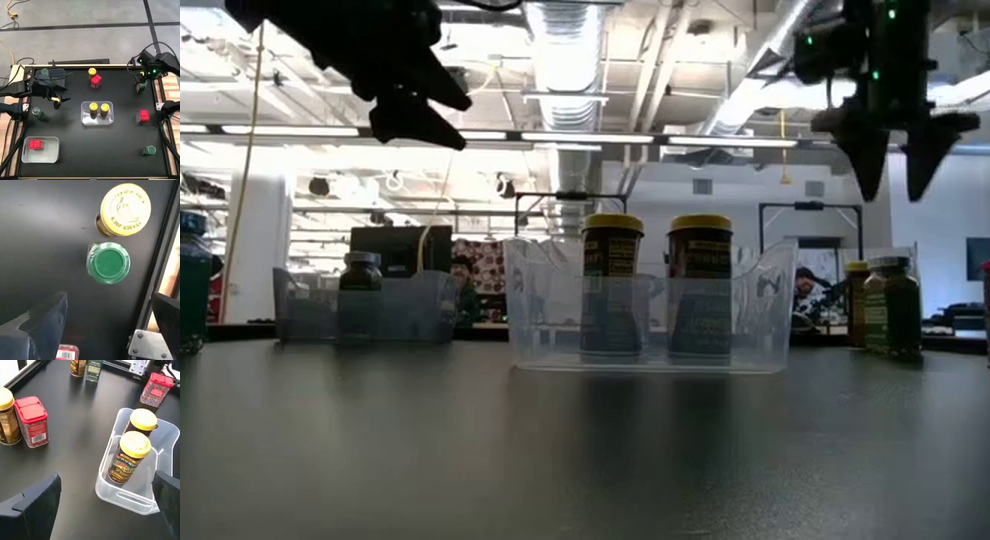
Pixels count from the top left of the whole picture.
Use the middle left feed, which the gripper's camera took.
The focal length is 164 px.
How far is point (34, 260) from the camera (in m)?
0.279
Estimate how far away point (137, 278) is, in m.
0.296
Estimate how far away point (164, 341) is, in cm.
29.2
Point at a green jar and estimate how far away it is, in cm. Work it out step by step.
Pixel: (107, 263)
Edges: (108, 242), (108, 284)
Apparent size = 284 - 242 = 42 px
Real size ~ 4.5 cm
Depth = focal length * real size / apparent size = 164 * 4.5 / 42 = 17.6 cm
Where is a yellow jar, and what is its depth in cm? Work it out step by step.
Pixel: (124, 210)
Edges: (100, 209), (150, 209)
Apparent size = 150 - 100 = 50 px
Real size ~ 5.2 cm
Depth = focal length * real size / apparent size = 164 * 5.2 / 50 = 17.1 cm
